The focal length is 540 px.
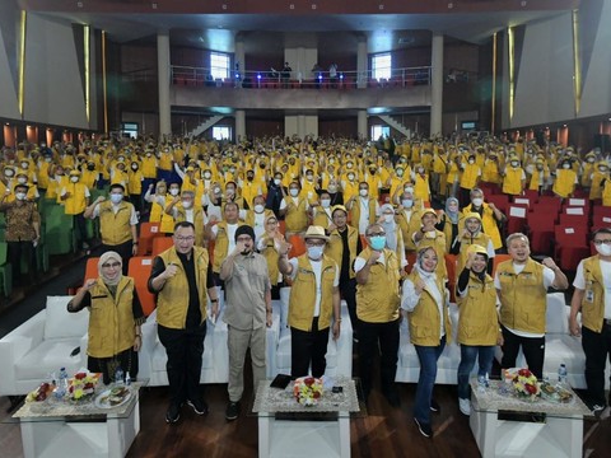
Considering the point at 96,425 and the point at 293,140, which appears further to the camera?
the point at 293,140

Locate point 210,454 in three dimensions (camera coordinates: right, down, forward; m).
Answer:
(-0.72, 1.71, 4.10)

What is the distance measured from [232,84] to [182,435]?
22.7 m

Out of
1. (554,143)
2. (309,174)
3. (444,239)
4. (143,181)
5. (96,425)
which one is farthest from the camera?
(554,143)

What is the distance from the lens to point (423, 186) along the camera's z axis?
1056 cm

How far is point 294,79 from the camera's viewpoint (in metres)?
25.7

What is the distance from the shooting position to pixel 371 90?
80.4 ft

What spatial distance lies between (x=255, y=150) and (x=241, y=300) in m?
12.6

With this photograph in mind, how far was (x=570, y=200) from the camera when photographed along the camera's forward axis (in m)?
9.54

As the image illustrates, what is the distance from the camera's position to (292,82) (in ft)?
83.6

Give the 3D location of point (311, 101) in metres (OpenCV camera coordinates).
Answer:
(0.26, -5.85, 24.72)

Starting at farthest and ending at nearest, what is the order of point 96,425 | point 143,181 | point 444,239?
point 143,181 > point 444,239 > point 96,425

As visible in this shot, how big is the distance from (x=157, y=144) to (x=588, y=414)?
15256mm

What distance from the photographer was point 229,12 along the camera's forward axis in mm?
19374

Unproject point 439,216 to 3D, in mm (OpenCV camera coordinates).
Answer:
(1602, -145, 6457)

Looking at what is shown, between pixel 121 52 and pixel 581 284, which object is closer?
pixel 581 284

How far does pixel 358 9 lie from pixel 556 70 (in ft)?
23.9

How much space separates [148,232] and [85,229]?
2763 millimetres

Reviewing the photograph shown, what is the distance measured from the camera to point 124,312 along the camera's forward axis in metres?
4.32

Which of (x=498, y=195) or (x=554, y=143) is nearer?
(x=498, y=195)

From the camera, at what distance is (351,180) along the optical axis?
10.4 meters

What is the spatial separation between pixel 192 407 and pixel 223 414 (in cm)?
28

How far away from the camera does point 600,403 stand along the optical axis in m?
4.62
